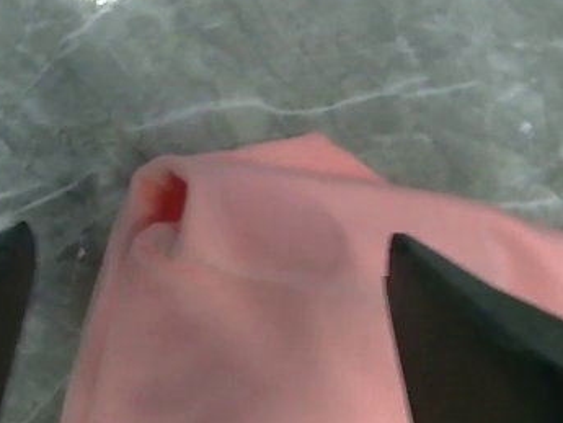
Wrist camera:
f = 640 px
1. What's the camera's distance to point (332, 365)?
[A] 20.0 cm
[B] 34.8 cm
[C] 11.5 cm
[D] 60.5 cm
[A] 20.0 cm
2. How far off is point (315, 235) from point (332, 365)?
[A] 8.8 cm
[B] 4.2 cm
[B] 4.2 cm
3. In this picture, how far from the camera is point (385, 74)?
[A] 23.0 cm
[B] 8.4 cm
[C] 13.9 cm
[A] 23.0 cm
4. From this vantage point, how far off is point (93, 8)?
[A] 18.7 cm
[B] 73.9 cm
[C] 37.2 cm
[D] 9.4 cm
[A] 18.7 cm
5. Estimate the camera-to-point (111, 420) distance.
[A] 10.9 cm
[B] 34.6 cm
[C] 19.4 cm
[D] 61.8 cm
[C] 19.4 cm
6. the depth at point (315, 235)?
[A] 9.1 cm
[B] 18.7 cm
[B] 18.7 cm
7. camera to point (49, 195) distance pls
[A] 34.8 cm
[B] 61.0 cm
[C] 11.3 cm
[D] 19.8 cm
[D] 19.8 cm
